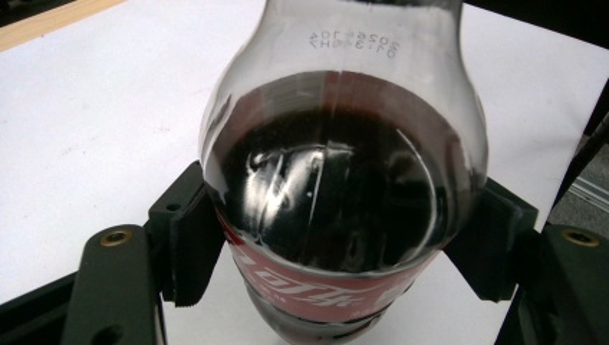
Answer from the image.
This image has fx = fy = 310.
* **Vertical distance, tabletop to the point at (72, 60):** 0 millimetres
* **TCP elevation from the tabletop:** 99 millimetres
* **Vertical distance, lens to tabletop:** 196 millimetres
